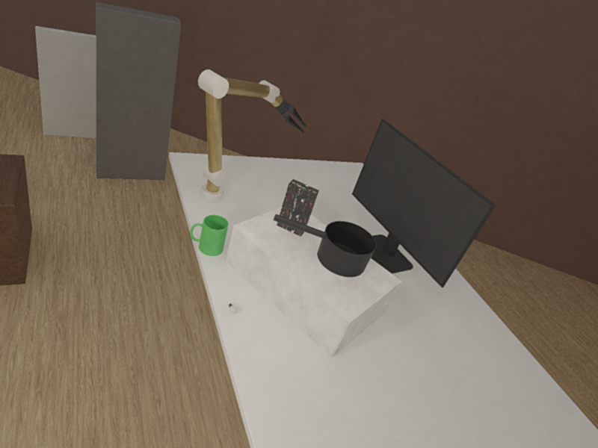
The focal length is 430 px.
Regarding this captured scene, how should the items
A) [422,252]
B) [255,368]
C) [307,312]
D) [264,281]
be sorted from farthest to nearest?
[422,252] → [264,281] → [307,312] → [255,368]

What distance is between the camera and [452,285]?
1729mm

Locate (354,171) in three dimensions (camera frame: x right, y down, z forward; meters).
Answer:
(0.300, -0.283, 2.326)

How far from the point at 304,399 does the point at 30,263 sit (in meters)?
1.96

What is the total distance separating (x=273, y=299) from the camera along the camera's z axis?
4.519 ft

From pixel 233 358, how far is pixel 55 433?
3.565 ft

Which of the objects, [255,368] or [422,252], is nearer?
[255,368]

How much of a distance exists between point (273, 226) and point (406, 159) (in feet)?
1.86

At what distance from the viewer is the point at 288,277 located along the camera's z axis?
1300mm

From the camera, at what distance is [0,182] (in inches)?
81.95

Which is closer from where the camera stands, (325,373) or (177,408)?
(325,373)

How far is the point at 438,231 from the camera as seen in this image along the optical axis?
1520mm

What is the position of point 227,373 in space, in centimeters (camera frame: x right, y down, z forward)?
(-35.8, 75.1, 216.7)

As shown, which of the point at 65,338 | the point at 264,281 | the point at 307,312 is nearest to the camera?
the point at 307,312

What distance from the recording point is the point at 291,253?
1.37 metres

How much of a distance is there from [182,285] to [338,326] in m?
1.56

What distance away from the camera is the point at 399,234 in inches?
66.19

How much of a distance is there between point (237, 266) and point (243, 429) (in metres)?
0.94

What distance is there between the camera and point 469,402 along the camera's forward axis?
1.28 meters

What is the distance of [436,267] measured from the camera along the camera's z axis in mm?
1543

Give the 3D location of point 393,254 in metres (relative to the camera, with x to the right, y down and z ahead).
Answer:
(0.385, 0.123, 1.759)

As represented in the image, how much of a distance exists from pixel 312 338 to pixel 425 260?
54.6 centimetres
